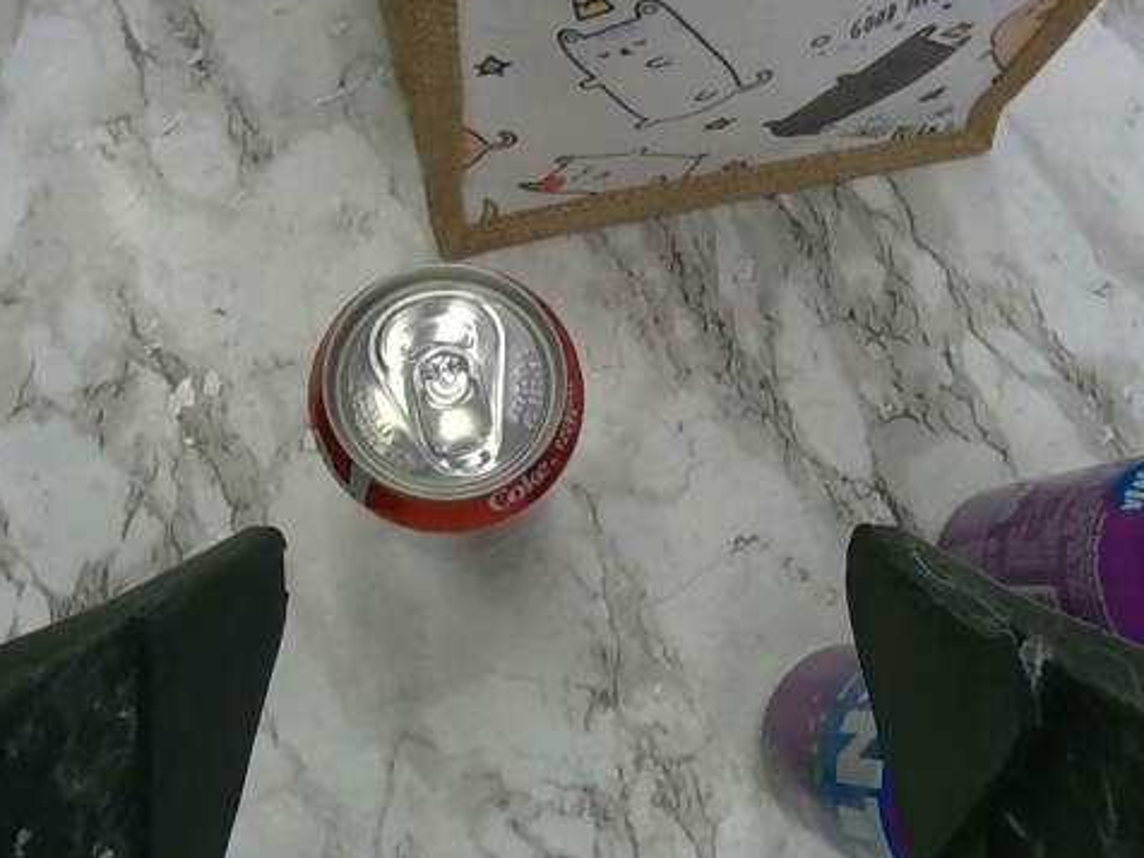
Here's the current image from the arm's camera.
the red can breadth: 0.060 m.
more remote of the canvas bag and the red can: The canvas bag.
